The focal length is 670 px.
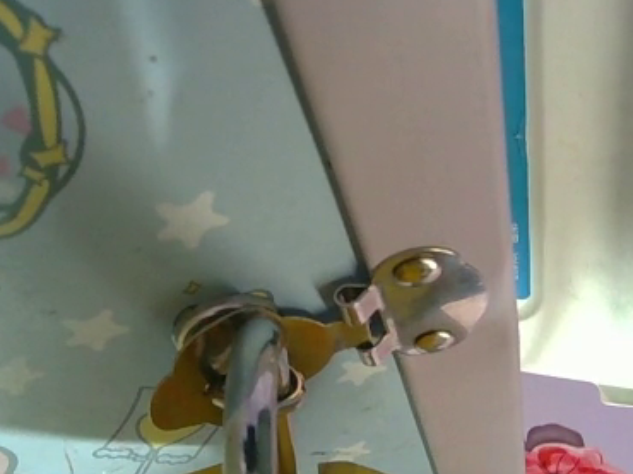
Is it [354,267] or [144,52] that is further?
[354,267]

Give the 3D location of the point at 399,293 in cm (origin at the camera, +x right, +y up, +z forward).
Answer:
(0.9, -0.6, 7.4)

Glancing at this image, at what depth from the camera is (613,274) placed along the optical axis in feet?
0.851

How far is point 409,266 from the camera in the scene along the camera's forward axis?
0.234ft

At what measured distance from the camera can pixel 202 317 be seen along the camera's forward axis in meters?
0.072

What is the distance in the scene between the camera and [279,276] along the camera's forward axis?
2.80 inches

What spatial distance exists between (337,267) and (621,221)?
0.203 m

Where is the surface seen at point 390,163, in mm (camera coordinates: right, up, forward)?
(7, 7, 63)

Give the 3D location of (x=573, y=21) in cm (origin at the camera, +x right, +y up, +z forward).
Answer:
(7.8, 6.6, 20.9)

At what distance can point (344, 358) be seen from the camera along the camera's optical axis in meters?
0.083

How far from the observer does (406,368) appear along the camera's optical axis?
0.288ft

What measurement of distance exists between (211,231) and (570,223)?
8.59 inches

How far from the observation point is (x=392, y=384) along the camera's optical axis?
91 mm

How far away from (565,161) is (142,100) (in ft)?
0.702

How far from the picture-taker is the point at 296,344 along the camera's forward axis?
78mm

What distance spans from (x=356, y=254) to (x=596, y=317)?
236 mm

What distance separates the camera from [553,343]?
0.983ft

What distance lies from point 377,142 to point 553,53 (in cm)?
17.9

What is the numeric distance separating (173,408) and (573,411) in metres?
0.632
